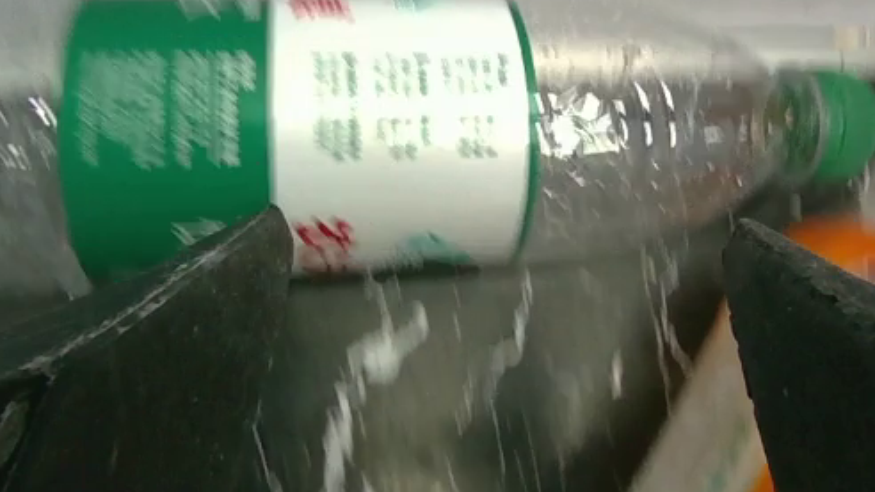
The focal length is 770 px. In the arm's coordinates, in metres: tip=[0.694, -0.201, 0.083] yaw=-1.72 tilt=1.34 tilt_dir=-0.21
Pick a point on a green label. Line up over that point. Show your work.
Green label: pixel (168, 55)
Spot straight below the gripper: (452, 309)
Gap right in the image ≈ -0.065 m
Gap up in the image ≈ 0.029 m
Image right, in the arm's axes = (cos(yaw), sin(yaw)) = (cos(-1.72), sin(-1.72)) = (-0.149, -0.989)
Image up, in the arm's axes = (-sin(yaw), cos(yaw)) = (0.989, -0.149)
Move = gap right * image right + gap up * image up = -0.065 * (-0.149, -0.989) + 0.029 * (0.989, -0.149) = (0.038, 0.060) m
New position = tip + move = (0.694, -0.201) + (0.038, 0.060) = (0.732, -0.141) m
Distance to move = sqrt(0.038^2 + 0.060^2) = 0.071 m
Already lined up (within 0.02 m)? 0.071 >= 0.02, so no
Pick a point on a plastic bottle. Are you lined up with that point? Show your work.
Plastic bottle: pixel (461, 128)
Spot straight below the gripper: (452, 309)
Gap right in the image ≈ -0.009 m
Gap up in the image ≈ 0.023 m
Image right, in the arm's axes = (cos(yaw), sin(yaw)) = (cos(-1.72), sin(-1.72)) = (-0.149, -0.989)
Image up, in the arm's axes = (-sin(yaw), cos(yaw)) = (0.989, -0.149)
Move = gap right * image right + gap up * image up = -0.009 * (-0.149, -0.989) + 0.023 * (0.989, -0.149) = (0.024, 0.005) m
New position = tip + move = (0.694, -0.201) + (0.024, 0.005) = (0.718, -0.196) m
Distance to move = sqrt(0.024^2 + 0.005^2) = 0.025 m
Lined up (within 0.02 m)? 0.025 >= 0.02, so no
